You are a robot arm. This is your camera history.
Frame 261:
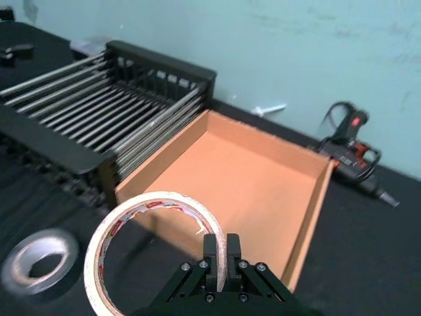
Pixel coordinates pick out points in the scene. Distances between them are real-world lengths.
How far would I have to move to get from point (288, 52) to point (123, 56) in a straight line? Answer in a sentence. Measured point to point, point (288, 52) and point (123, 56) are 0.278 m apart.
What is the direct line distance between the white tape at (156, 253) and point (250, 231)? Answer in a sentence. The estimated distance from point (250, 231) to the white tape at (156, 253) is 0.108 m.
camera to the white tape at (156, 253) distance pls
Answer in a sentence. The distance between the camera and the white tape at (156, 253) comes out to 0.269 m.
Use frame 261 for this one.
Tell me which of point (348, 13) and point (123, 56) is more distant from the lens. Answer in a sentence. Of point (348, 13) and point (123, 56), the one sitting further away is point (123, 56).
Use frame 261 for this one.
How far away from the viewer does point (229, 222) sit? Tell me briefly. In camera coordinates, point (229, 222) has a depth of 0.307 m.
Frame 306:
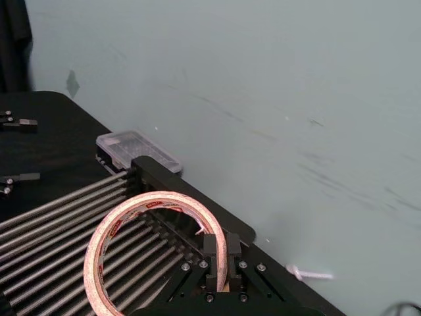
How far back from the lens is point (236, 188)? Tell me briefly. Point (236, 188) is at a depth of 0.432 m.
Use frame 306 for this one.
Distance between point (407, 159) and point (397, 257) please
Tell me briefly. Between point (407, 159) and point (397, 257), the distance is 0.120 m.
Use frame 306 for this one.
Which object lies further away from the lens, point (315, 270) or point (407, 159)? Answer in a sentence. Comparing how far point (315, 270) and point (407, 159) are from the camera, the farther is point (315, 270).
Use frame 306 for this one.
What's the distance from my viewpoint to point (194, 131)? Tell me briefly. From the lens, point (194, 131) is about 0.458 m away.
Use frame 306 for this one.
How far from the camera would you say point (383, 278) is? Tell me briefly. Along the camera's viewing axis, point (383, 278) is 0.320 m out.
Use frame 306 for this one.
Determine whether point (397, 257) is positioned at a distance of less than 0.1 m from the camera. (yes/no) No.
